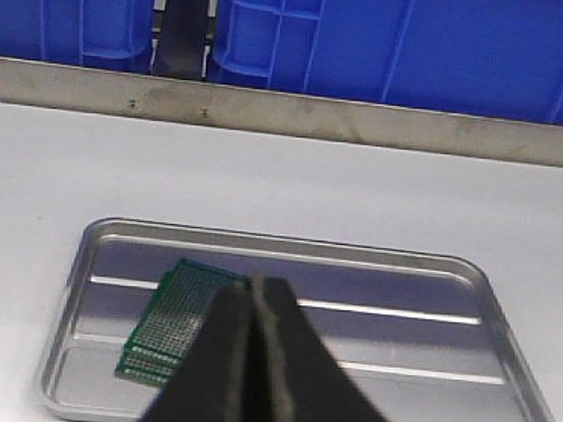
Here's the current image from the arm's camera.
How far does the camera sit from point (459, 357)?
The camera is separated from point (459, 357) by 40.5 centimetres.
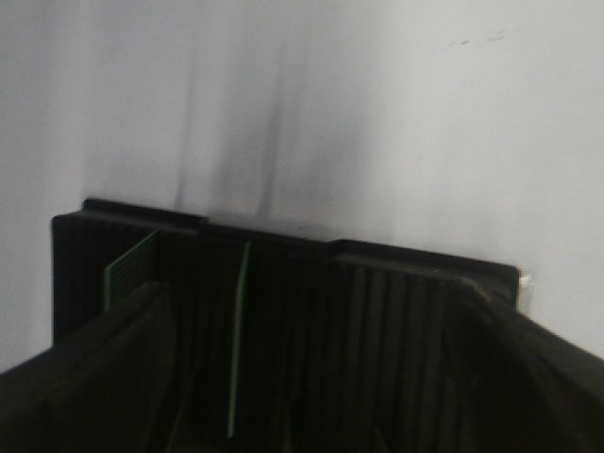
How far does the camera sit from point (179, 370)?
The camera is separated from point (179, 370) by 25.9 centimetres.
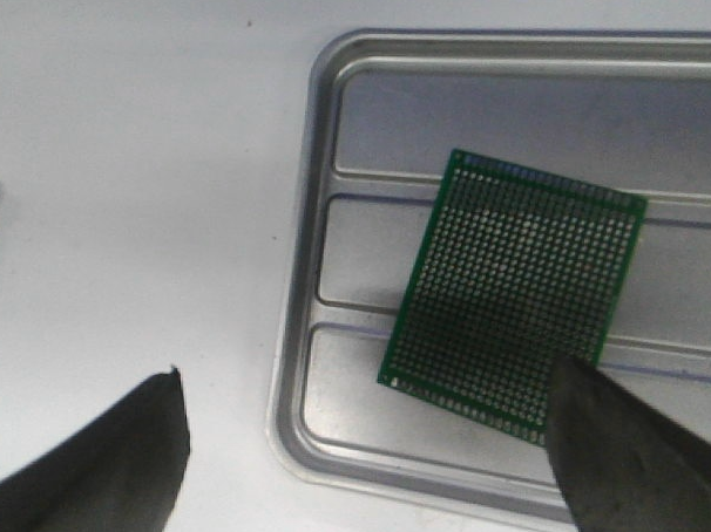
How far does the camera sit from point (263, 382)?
The camera is separated from point (263, 382) by 20.0 centimetres.
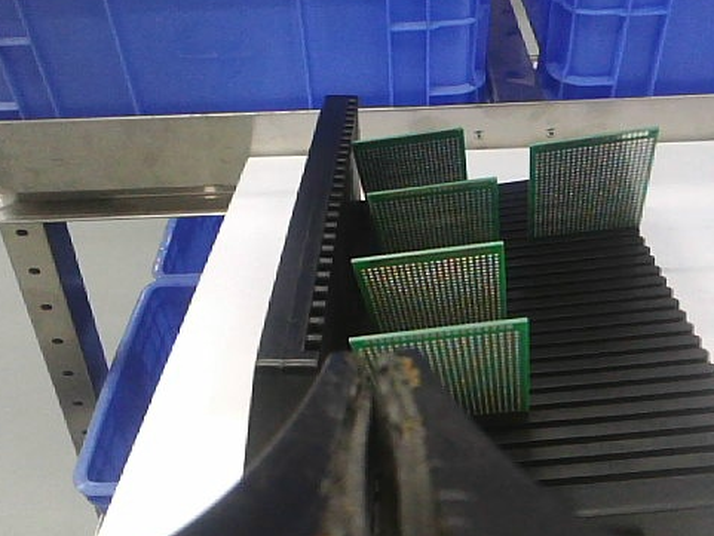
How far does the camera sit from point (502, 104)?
The camera is separated from point (502, 104) by 56.3 centimetres.
